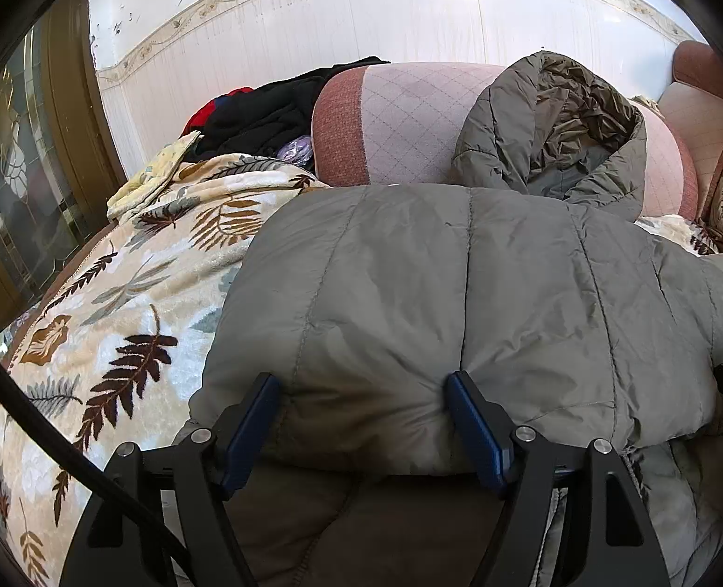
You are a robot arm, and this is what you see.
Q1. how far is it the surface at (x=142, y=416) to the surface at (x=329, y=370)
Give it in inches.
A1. 6.5

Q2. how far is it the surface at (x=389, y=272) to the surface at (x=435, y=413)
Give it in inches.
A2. 2.6

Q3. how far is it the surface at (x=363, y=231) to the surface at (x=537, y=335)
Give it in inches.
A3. 3.9

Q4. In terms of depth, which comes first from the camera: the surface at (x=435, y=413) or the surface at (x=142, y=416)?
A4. surface at (x=435, y=413)

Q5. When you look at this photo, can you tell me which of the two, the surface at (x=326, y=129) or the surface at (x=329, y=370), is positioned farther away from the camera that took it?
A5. surface at (x=326, y=129)

